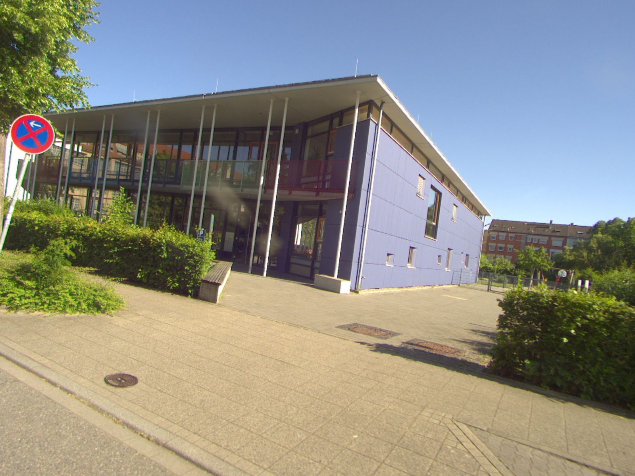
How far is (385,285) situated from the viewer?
17017mm

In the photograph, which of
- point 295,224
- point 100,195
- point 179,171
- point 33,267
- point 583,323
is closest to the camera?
point 583,323

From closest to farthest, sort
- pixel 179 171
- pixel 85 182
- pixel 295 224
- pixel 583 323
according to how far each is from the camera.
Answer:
pixel 583 323 → pixel 295 224 → pixel 179 171 → pixel 85 182

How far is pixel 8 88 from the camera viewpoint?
6.27 m

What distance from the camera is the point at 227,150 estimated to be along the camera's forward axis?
81.5ft

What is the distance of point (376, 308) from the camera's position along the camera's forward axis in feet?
35.1

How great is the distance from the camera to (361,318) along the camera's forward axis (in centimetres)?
872

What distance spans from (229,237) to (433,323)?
1311cm

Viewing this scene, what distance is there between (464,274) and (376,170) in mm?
21624

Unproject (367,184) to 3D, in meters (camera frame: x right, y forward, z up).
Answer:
(1.83, 14.34, 1.87)

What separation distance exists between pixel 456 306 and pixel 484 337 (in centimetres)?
627

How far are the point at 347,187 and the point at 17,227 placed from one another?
10619 mm

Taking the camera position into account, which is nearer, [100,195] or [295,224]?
[295,224]

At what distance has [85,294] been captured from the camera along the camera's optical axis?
602 centimetres

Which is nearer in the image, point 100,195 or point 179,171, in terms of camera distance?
point 179,171

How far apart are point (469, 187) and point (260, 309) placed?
2371 centimetres

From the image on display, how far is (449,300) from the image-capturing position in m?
16.7

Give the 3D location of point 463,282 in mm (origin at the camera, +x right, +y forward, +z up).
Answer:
(12380, 33211, -3654)

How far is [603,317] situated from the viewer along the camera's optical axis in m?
4.82

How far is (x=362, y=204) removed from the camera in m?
14.2

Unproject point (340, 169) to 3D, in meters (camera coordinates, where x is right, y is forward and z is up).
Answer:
(0.86, 15.02, 2.49)

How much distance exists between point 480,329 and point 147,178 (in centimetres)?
1737

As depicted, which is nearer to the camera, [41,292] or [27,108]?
[41,292]
